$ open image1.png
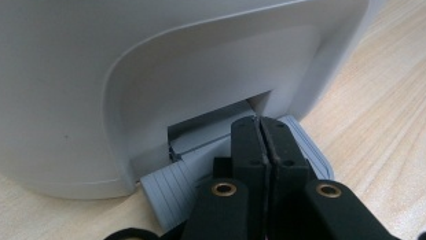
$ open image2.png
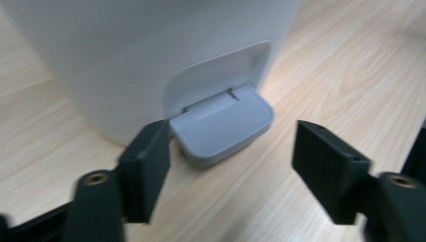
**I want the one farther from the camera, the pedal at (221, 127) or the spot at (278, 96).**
For the pedal at (221, 127) versus the spot at (278, 96), the deeper object is the spot at (278, 96).

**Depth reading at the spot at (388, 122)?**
From where the picture was taken, the spot at (388, 122) is about 0.198m away.

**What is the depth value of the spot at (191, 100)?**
From where the picture was taken, the spot at (191, 100) is about 0.146m away.

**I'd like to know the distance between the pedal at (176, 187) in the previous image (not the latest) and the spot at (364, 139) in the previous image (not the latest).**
The segment joining the pedal at (176, 187) in the previous image (not the latest) and the spot at (364, 139) in the previous image (not the latest) has a length of 0.097m.

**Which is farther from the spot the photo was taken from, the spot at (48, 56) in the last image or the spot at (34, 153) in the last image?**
Seen from the camera, of the spot at (48, 56) in the last image and the spot at (34, 153) in the last image the further one is the spot at (34, 153) in the last image.

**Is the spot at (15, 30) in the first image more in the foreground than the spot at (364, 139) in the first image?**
yes

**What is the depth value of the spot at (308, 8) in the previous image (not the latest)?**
The spot at (308, 8) in the previous image (not the latest) sits 0.068m from the camera.

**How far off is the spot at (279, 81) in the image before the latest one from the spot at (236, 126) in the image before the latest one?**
The spot at (279, 81) in the image before the latest one lies at a distance from the spot at (236, 126) in the image before the latest one of about 0.026m.

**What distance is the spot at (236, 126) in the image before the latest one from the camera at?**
The spot at (236, 126) in the image before the latest one is at a depth of 0.095m.

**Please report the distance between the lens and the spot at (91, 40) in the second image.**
Judging by eye, the spot at (91, 40) in the second image is 0.084m from the camera.

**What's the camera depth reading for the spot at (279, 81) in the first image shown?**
The distance between the lens and the spot at (279, 81) in the first image shown is 0.106m.

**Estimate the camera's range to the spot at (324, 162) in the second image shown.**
From where the picture was taken, the spot at (324, 162) in the second image shown is about 0.078m away.

